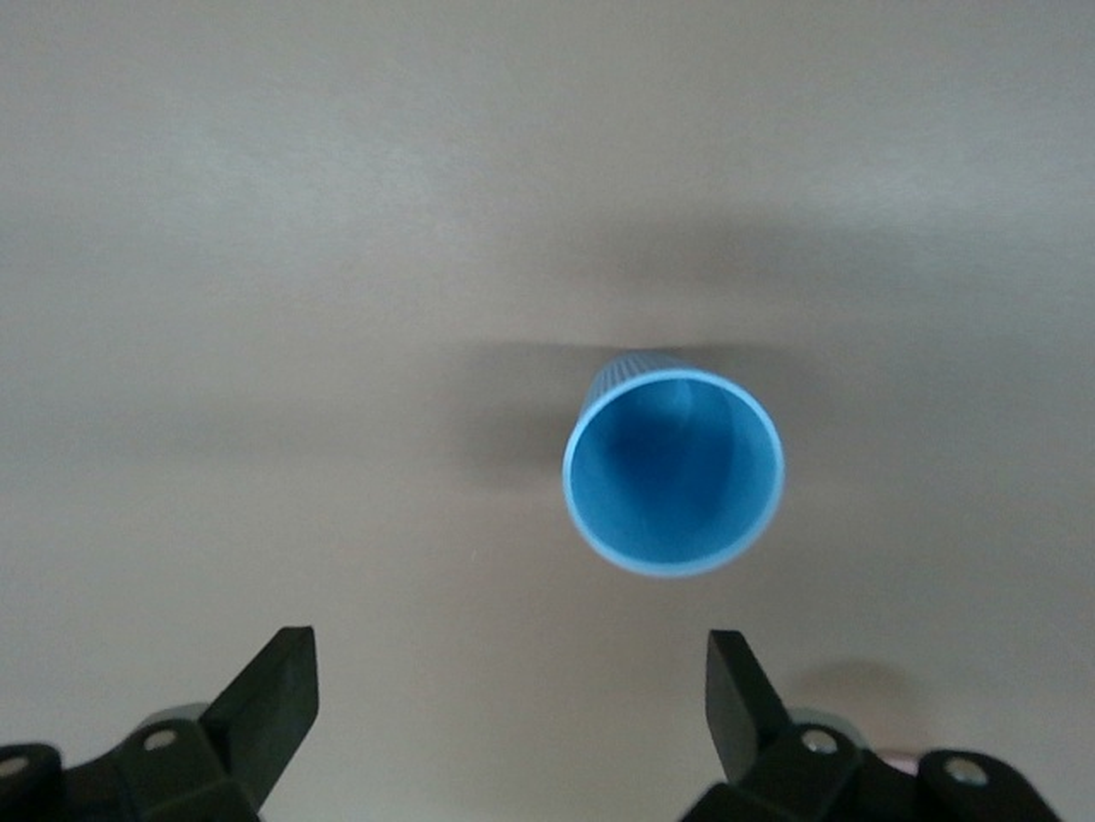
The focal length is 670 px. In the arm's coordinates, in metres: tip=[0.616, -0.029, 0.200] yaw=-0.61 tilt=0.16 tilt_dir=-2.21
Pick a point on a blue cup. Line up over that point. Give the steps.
Blue cup: at (674, 454)
Spot straight below the gripper: (535, 442)
Offset right in the image ≈ 0.072 m
Offset up in the image ≈ -0.004 m
Image right, in the arm's axes = (cos(yaw), sin(yaw)) = (cos(-0.61), sin(-0.61)) = (0.820, -0.573)
Image up, in the arm's axes = (-sin(yaw), cos(yaw)) = (0.573, 0.820)
Move = offset right · image right + offset up · image up = 0.072 · (0.820, -0.573) + (-0.004) · (0.573, 0.820) = (0.057, -0.045) m
New position = tip + move = (0.616, -0.029) + (0.057, -0.045) = (0.673, -0.074) m
Distance to move = √(0.057² + (-0.045)²) = 0.073 m
Lined up before moving (within 0.02 m)? 0.073 ≥ 0.02, so no
